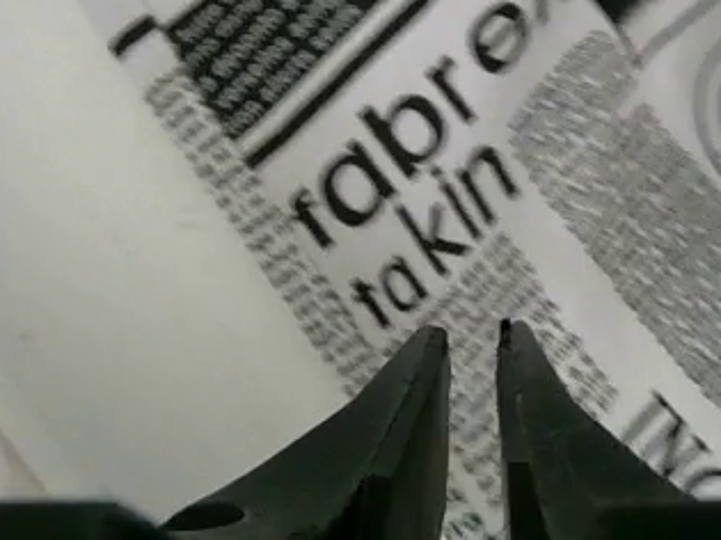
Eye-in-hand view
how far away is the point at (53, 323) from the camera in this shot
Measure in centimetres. ~29.3 centimetres
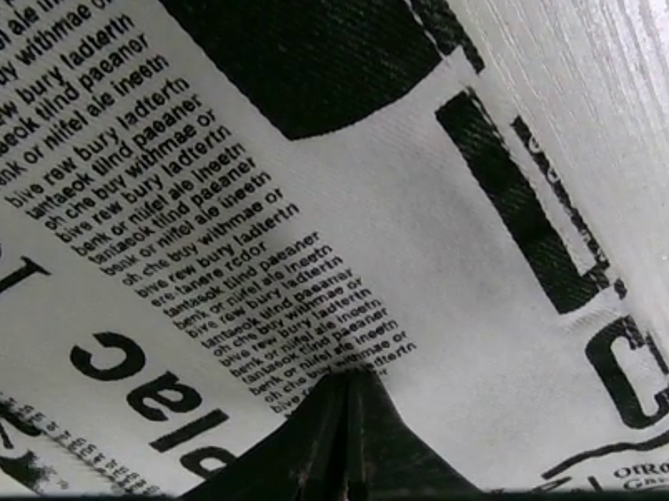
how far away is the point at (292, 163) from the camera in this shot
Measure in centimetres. ~10.7 centimetres
